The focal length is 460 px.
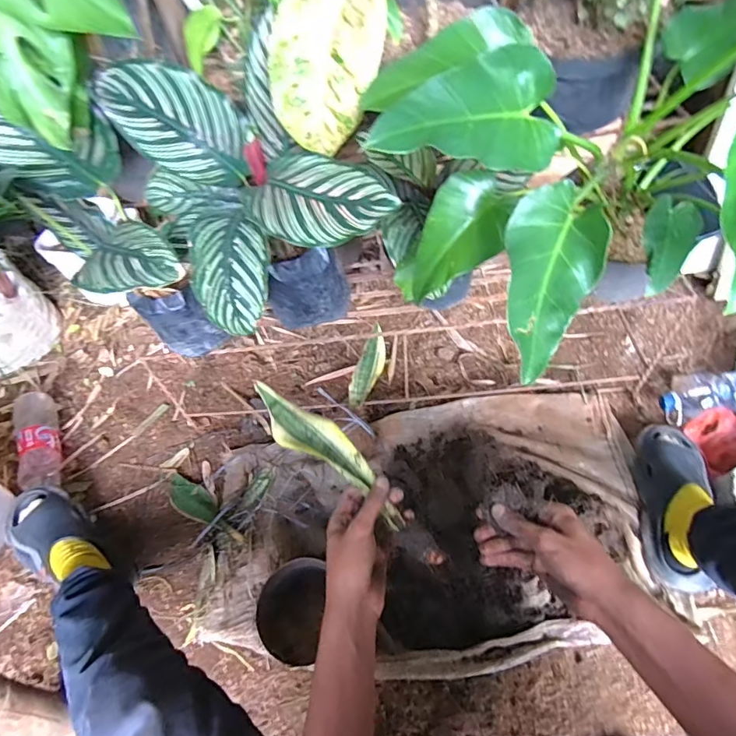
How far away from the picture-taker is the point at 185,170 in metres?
0.654

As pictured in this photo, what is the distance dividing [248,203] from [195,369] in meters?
0.746

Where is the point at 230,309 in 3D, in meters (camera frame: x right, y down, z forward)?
(-0.192, -0.082, 0.642)

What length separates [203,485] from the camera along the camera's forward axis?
1010mm

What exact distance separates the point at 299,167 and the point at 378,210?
14.0 cm

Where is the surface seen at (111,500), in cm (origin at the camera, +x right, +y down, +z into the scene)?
(-57.8, 29.8, 103.7)

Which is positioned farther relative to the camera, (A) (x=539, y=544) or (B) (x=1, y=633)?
(B) (x=1, y=633)

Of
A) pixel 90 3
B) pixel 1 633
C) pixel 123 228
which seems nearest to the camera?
pixel 90 3

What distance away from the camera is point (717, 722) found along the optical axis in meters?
0.343

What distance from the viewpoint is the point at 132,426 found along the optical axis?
1155 mm

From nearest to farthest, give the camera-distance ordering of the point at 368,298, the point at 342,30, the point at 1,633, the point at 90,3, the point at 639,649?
the point at 639,649
the point at 90,3
the point at 342,30
the point at 1,633
the point at 368,298

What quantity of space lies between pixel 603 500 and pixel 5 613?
118.0 centimetres

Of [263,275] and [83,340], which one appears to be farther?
[83,340]

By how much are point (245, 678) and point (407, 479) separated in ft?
1.413

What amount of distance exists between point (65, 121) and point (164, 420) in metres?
0.780

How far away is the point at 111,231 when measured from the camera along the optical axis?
68.5cm

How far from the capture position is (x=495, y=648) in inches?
29.05

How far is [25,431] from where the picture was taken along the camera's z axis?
3.526ft

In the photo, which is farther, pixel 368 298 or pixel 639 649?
pixel 368 298

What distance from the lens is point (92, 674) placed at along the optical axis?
0.521 m

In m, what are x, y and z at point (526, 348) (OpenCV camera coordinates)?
(0.159, -0.020, 0.457)

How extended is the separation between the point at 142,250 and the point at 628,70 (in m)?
0.715

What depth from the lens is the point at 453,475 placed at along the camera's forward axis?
2.830ft
